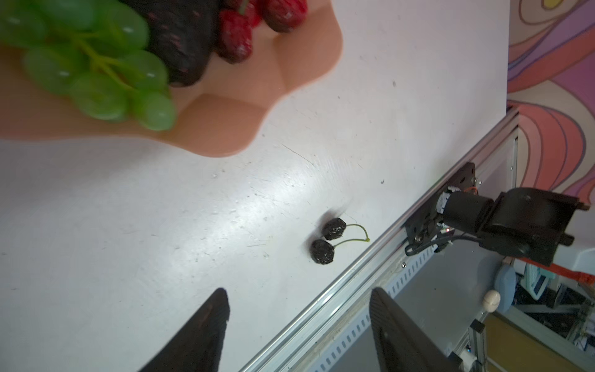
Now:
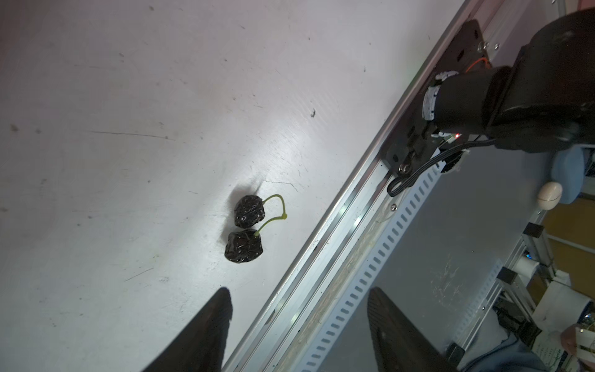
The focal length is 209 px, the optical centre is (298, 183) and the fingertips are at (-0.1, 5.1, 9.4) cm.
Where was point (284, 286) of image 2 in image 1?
[323, 296]
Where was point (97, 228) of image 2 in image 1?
[255, 203]
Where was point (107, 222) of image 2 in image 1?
[261, 201]
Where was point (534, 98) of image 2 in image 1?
[509, 223]
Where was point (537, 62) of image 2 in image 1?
[512, 204]
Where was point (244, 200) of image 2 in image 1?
[338, 220]
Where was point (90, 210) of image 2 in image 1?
[258, 189]
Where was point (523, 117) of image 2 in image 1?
[502, 231]
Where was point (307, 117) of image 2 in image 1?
[379, 183]
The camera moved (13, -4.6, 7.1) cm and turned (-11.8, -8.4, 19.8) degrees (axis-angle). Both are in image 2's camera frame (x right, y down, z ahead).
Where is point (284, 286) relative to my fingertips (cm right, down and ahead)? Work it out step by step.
Same point in image 1: (323, 296)
Lens distortion: small
Corrected for the turn = (323, 296) rotated by (11.8, 8.4, -19.8) degrees = (380, 230)
Shift in x = 380 − 284 = 96 px
Pixels from centre = 380 − 298 = 82 px
Depth = (focal length × move right − pixels from centre × move ahead) ÷ shift = (209 × 13 − 82 × 7.1) ÷ 96 = (2717 − 582.2) ÷ 96 = 2134.8 ÷ 96 = 22.2 cm
Right of the camera ≈ -1.5 cm
Down from the camera ≈ 10.3 cm
From the fingertips = (right, down, depth) − fingertips = (-1.5, 10.3, 22.2) − (-0.1, 5.1, 9.4) = (-1.4, 5.2, 12.8) cm
Between the fingers? no
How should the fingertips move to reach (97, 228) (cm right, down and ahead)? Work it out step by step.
Same point in image 1: (255, 203)
Lens distortion: small
Corrected for the turn = (255, 203) rotated by (11.8, 8.4, -19.8) degrees = (288, 169)
Shift in x = 288 − 97 = 191 px
Pixels from centre = 288 − 298 = -10 px
Depth = (focal length × move right − pixels from centre × move ahead) ÷ shift = (209 × 13 − (-10) × 7.1) ÷ 191 = (2717 − (-71)) ÷ 191 = 2788 ÷ 191 = 14.6 cm
Right of the camera ≈ -14.1 cm
Down from the camera ≈ 3.0 cm
From the fingertips = (right, down, depth) − fingertips = (-14.1, 3.0, 14.6) − (-0.1, 5.1, 9.4) = (-14.0, -2.1, 5.2) cm
Between the fingers? no
